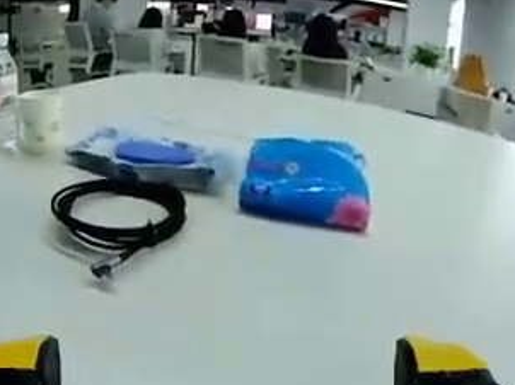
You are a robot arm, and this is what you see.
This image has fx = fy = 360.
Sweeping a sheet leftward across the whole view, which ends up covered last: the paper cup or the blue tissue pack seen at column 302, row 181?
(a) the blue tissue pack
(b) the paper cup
(b) the paper cup
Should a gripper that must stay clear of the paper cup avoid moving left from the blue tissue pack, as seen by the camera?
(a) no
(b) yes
(b) yes
